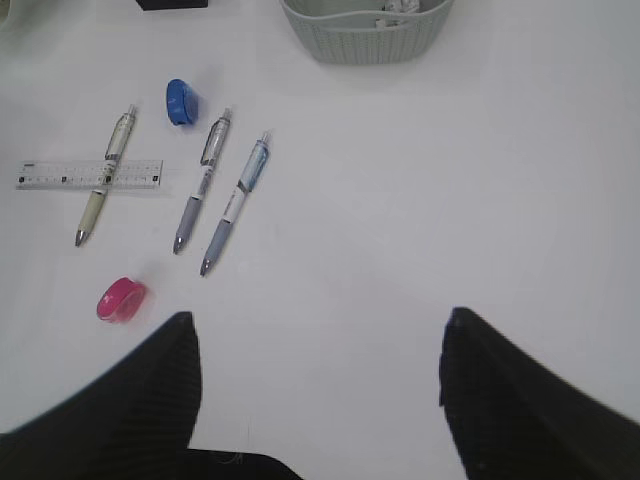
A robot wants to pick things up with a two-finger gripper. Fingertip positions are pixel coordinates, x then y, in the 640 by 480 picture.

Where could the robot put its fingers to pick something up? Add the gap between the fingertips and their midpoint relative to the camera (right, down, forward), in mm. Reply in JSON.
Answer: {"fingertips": [[121, 329], [132, 272]], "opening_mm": 52, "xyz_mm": [-178, 73, 451]}

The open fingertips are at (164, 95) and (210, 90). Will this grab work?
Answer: Yes

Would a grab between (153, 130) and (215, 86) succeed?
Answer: Yes

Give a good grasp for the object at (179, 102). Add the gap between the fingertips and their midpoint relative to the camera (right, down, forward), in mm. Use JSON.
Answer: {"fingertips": [[156, 111], [216, 106]], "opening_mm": 61, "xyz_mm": [-134, -110, 486]}

